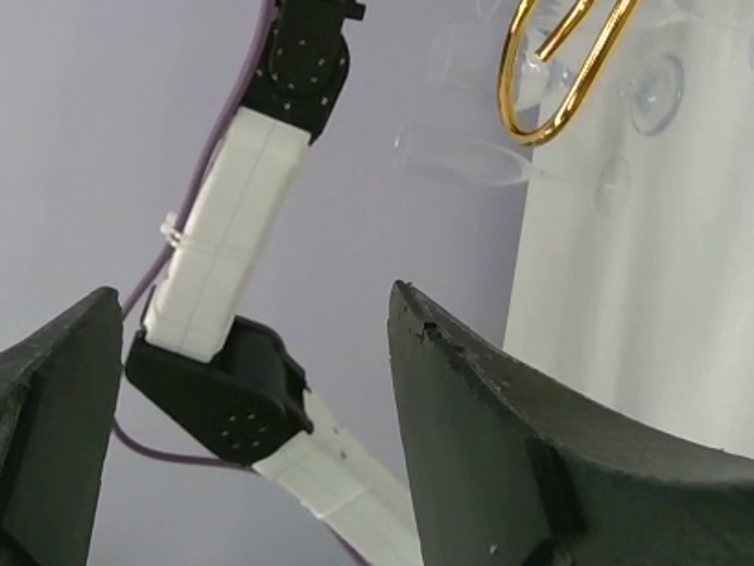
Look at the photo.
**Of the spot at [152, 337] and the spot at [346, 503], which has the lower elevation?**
spot at [346, 503]

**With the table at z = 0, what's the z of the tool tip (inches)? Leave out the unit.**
13

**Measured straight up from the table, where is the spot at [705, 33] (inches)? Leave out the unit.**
0

